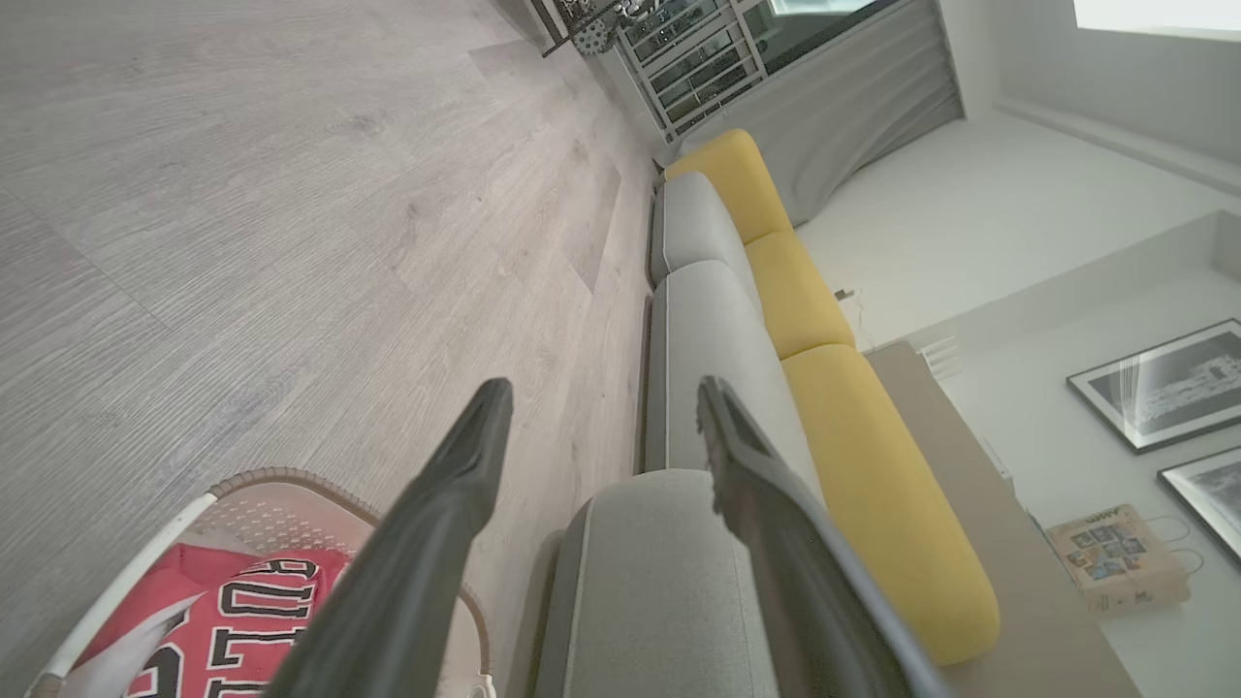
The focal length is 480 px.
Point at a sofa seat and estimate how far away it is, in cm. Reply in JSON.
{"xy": [894, 517], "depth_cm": 131.2}
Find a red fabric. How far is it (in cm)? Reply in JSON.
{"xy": [191, 568], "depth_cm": 33.3}
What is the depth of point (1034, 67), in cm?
280.1
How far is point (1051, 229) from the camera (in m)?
2.188
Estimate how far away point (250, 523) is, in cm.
37.5
